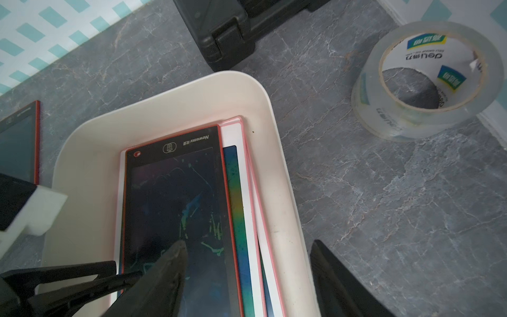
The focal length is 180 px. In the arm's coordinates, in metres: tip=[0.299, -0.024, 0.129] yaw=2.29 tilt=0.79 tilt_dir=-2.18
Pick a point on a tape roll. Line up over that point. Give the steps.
Tape roll: at (444, 50)
Going straight down, the gripper lands at: (273, 233)
Error right in the image: about 0.181 m
Error up in the image: about 0.169 m
Image right, in the arm's axes = (cos(yaw), sin(yaw)) = (cos(2.29), sin(2.29)) = (-0.659, 0.752)
Image up, in the arm's axes = (-sin(yaw), cos(yaw)) = (-0.752, -0.659)
Move = error right * image right + error up * image up = 0.181 * (-0.659, 0.752) + 0.169 * (-0.752, -0.659) = (-0.246, 0.025) m
New position = tip + move = (0.299, -0.024) + (-0.246, 0.025) = (0.053, 0.001) m
Length of the move = sqrt((-0.246)^2 + 0.025^2) = 0.247 m
Lined up already (within 0.02 m)? 0.247 >= 0.02, so no
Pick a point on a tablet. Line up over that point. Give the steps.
Tablet: at (175, 197)
Going straight down, the gripper lands at: (273, 233)
Error right in the image: about -0.123 m
Error up in the image: about 0.037 m
Image right, in the arm's axes = (cos(yaw), sin(yaw)) = (cos(2.29), sin(2.29)) = (-0.659, 0.752)
Image up, in the arm's axes = (-sin(yaw), cos(yaw)) = (-0.752, -0.659)
Move = error right * image right + error up * image up = -0.123 * (-0.659, 0.752) + 0.037 * (-0.752, -0.659) = (0.053, -0.117) m
New position = tip + move = (0.299, -0.024) + (0.053, -0.117) = (0.352, -0.141) m
Length of the move = sqrt(0.053^2 + (-0.117)^2) = 0.128 m
Lined up already (within 0.02 m)? 0.128 >= 0.02, so no
